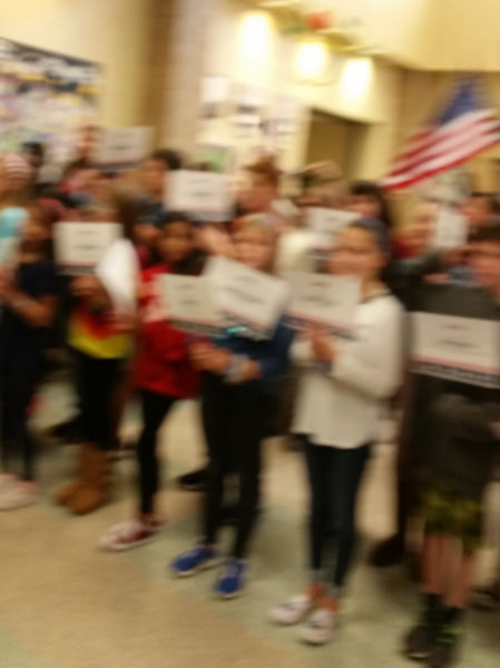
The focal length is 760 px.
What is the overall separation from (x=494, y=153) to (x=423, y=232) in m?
5.77

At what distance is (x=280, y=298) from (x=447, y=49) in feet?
24.8

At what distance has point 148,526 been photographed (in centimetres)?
297

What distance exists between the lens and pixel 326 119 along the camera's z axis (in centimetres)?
844

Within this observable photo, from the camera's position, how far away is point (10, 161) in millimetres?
3467

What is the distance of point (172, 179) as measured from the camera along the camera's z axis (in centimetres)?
332

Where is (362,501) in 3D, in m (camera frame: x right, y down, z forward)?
(0.53, 0.79, 3.59)

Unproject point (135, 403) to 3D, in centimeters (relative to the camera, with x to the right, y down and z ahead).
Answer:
(-66, 40, 438)

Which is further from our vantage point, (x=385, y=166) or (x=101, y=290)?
(x=385, y=166)

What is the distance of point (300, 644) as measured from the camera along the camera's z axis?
2447mm

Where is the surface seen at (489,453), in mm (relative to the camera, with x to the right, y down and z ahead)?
(706, 353, 2232)

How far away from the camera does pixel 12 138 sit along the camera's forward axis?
526cm

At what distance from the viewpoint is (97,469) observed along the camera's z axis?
316cm

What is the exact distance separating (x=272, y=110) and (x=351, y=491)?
528 centimetres

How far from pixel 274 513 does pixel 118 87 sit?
410 cm

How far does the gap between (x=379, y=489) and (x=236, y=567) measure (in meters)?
1.33

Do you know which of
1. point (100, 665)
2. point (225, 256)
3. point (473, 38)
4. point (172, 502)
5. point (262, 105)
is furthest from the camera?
point (473, 38)

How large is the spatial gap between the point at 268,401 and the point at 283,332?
0.91 feet

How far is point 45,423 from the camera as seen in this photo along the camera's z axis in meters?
4.03

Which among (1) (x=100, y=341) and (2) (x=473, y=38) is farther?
(2) (x=473, y=38)

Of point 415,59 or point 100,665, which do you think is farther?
point 415,59

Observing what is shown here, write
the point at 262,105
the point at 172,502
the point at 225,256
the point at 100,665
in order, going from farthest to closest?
the point at 262,105 > the point at 172,502 > the point at 225,256 > the point at 100,665

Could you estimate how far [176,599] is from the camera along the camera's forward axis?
259cm
